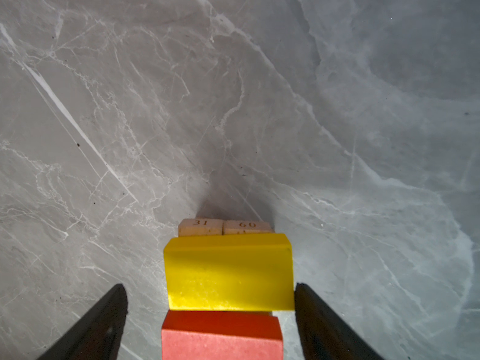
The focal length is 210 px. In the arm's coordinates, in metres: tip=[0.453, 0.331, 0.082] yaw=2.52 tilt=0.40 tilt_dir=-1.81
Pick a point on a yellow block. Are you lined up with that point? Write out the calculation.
Yellow block: at (228, 273)
Going straight down, the gripper lands at: (208, 291)
Error right in the image: about 0.009 m
Error up in the image: about 0.009 m
Image right, in the arm's axes = (cos(yaw), sin(yaw)) = (cos(2.52), sin(2.52)) = (-0.813, 0.582)
Image up, in the arm's axes = (-sin(yaw), cos(yaw)) = (-0.582, -0.813)
Move = error right * image right + error up * image up = 0.009 * (-0.813, 0.582) + 0.009 * (-0.582, -0.813) = (-0.013, -0.002) m
Target = tip + move = (0.453, 0.331) + (-0.013, -0.002) = (0.440, 0.329) m
Length of the move = sqrt((-0.013)^2 + (-0.002)^2) = 0.013 m
Lined up (within 0.02 m)? 0.013 < 0.02, so yes
